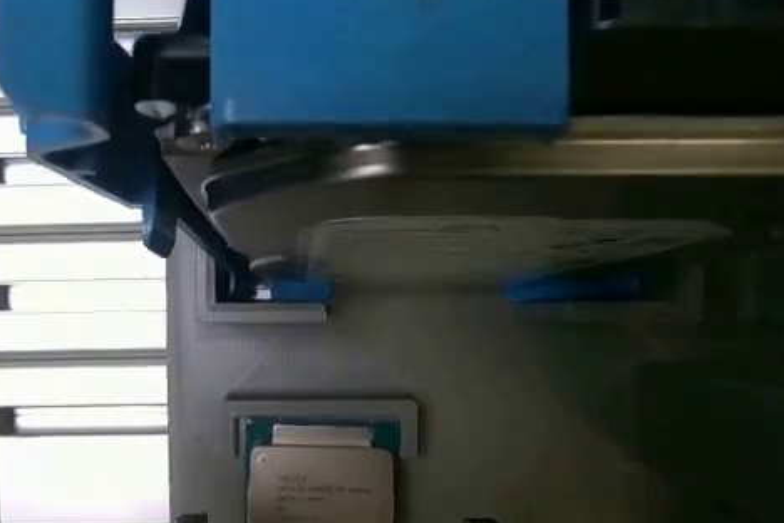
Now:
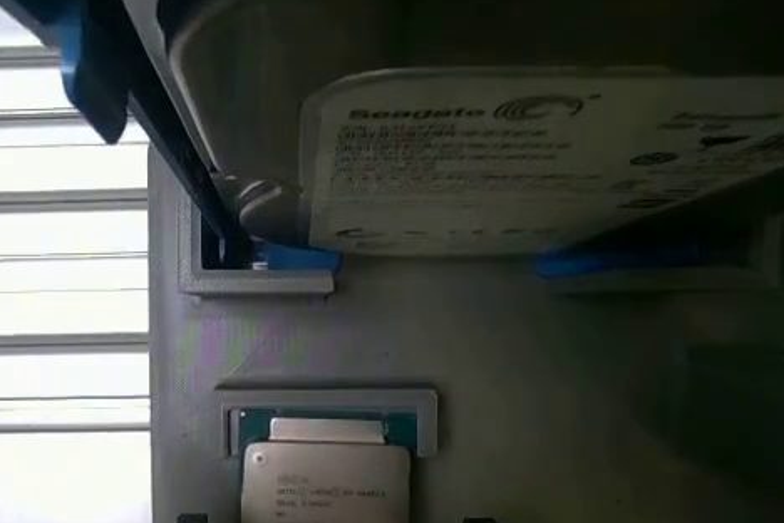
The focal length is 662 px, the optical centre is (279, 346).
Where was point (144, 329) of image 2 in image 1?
[163, 345]
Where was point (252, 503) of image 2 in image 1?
[256, 498]
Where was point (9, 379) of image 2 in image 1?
[43, 389]
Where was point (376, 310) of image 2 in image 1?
[365, 331]
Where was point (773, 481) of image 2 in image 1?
[698, 481]
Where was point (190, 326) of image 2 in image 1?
[203, 346]
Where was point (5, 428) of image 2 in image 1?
[40, 431]
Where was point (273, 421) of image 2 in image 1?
[276, 428]
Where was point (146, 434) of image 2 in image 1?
[164, 437]
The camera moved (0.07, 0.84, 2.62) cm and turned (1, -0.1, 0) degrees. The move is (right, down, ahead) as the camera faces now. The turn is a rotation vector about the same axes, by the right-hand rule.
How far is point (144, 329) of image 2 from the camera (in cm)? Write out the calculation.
Same point in image 1: (163, 345)
Lens distortion: small
Corrected for the turn = (163, 345) rotated by (-1, 0.1, 0) degrees = (164, 357)
Disparity in y = 357 − 329 = 28 px
Pixels from centre = 357 − 346 = 11 px
Depth = (focal length × move down − pixels from centre × move ahead) / disparity = (662 × 0.84 − 11 × 2.62) / 28 = (556.08 − 28.82) / 28 = 527.26 / 28 = 18.8 cm
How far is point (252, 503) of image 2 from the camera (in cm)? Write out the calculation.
Same point in image 1: (256, 498)
Lens distortion: small
Corrected for the turn = (256, 498) rotated by (-1, 0.1, 0) degrees = (257, 510)
Disparity in y = 510 − 503 = 7 px, too small to triangulate
Estimated depth ≈ 16.5 cm
